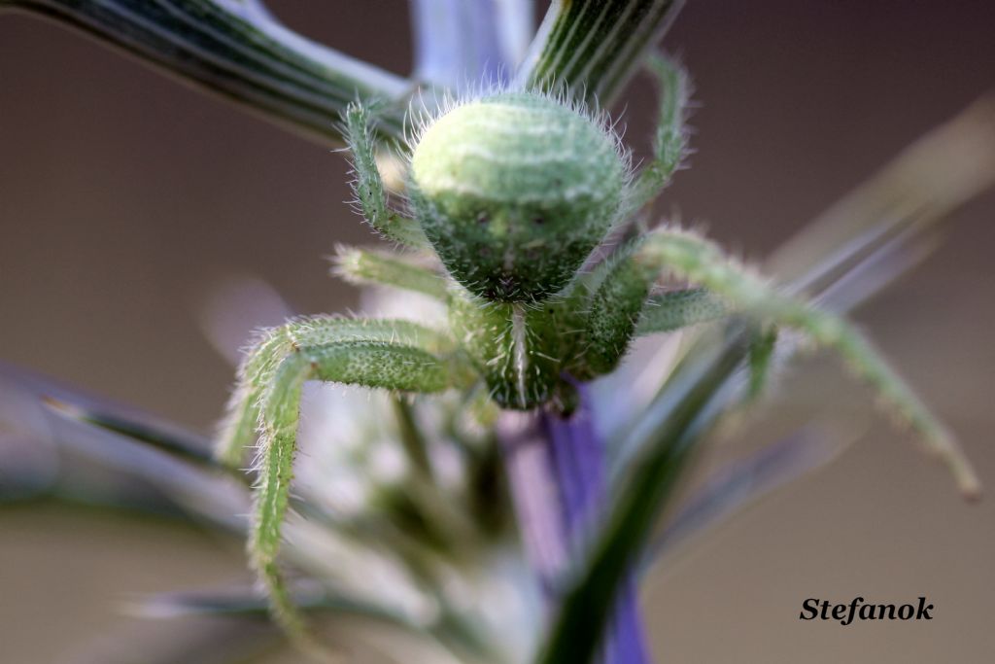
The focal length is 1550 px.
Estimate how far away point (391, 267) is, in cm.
3.7
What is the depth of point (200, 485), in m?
0.042
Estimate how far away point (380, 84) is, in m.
0.037
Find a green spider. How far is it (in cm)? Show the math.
Location: (516, 285)
Endpoints: (248, 357), (844, 321)
Span in the image = sqrt((844 - 248)^2 + (357 - 321)^2) = 597 px
True span ≈ 1.4 cm
Distance from the camera = focal length * true span / span in the image = 1550 * 1.4 / 597 = 3.6 cm
